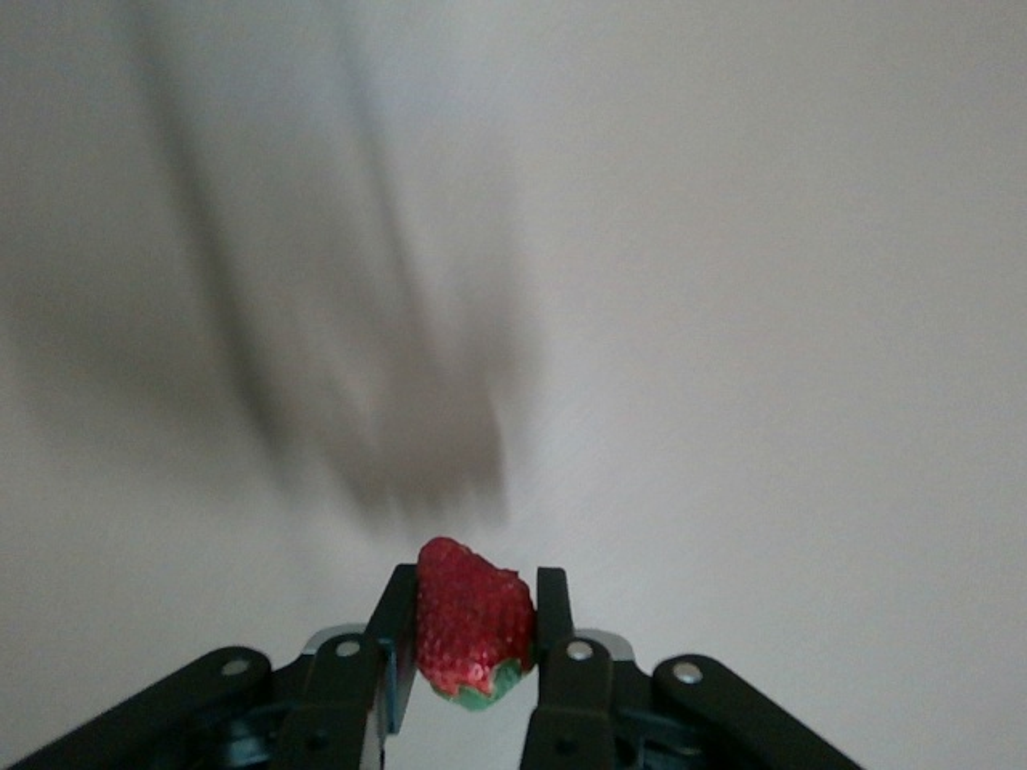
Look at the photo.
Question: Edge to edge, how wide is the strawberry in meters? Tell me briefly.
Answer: It measures about 0.025 m.

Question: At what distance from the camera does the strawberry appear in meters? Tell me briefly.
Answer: The camera is 0.131 m from the strawberry.

